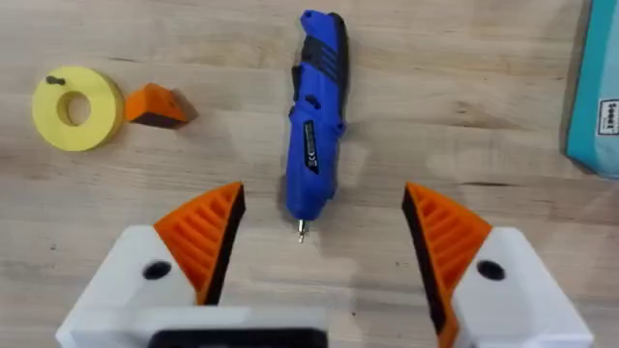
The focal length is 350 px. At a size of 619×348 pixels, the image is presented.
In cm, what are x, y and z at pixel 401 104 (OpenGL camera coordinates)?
(9.2, 6.7, -37.2)

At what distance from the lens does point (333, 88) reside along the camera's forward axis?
0.34 m

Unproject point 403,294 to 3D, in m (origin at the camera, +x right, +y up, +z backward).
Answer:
(0.096, -0.135, -0.379)

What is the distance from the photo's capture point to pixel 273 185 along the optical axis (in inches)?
14.92

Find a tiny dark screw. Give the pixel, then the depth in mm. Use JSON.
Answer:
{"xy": [56, 81], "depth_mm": 359}

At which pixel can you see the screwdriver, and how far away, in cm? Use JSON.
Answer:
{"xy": [314, 122], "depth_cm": 33.4}

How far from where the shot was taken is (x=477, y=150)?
0.37 m

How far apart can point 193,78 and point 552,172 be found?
15.36 inches

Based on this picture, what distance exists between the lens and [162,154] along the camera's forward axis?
0.38 m

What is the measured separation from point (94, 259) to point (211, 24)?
11.23 inches

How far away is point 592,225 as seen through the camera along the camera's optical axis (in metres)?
0.37

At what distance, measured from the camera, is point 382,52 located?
0.37 meters

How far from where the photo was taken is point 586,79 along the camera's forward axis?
350 millimetres

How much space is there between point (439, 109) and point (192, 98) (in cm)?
26.1

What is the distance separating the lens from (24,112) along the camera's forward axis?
383 mm

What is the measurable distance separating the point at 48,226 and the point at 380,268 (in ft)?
1.20
